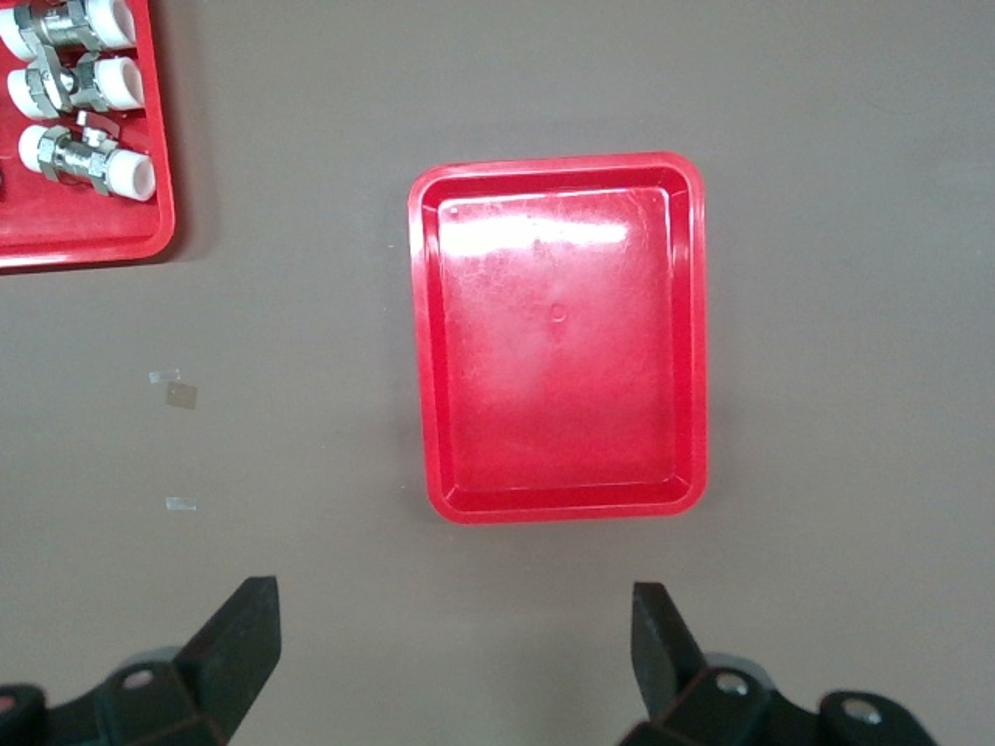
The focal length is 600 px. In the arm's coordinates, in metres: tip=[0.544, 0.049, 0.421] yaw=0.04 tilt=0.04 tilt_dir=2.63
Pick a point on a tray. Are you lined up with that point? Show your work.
Tray: at (557, 268)
Where the gripper would land: (501, 396)
Gap right in the image: about 0.054 m
Gap up in the image: about 0.121 m
Image right, in the arm's axes = (cos(yaw), sin(yaw)) = (cos(0.04), sin(0.04)) = (0.999, 0.040)
Image up, in the arm's axes = (-sin(yaw), cos(yaw)) = (-0.040, 0.999)
Move = gap right * image right + gap up * image up = 0.054 * (0.999, 0.040) + 0.121 * (-0.040, 0.999) = (0.049, 0.123) m
Target = tip + move = (0.544, 0.049) + (0.049, 0.123) = (0.593, 0.172) m
Distance to move = sqrt(0.049^2 + 0.123^2) = 0.132 m
Lined up (within 0.02 m)? 0.132 >= 0.02, so no
